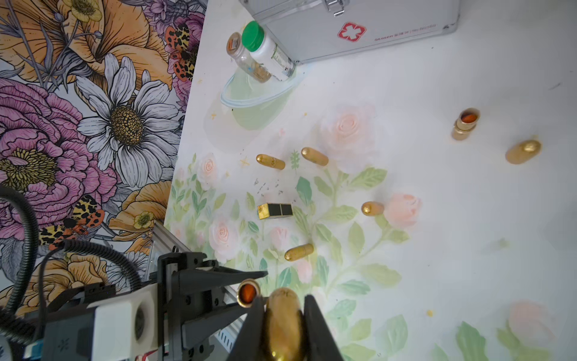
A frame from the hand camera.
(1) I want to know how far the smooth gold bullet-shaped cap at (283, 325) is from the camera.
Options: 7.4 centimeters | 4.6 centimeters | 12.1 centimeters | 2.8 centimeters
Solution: 7.4 centimeters
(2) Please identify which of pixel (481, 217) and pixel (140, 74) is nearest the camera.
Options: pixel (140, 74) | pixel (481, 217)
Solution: pixel (481, 217)
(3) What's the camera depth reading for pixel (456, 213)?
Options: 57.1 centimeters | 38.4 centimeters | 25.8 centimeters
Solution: 25.8 centimeters
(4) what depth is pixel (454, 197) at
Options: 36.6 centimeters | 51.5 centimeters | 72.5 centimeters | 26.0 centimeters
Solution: 26.0 centimeters
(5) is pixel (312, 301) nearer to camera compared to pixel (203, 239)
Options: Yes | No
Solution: Yes
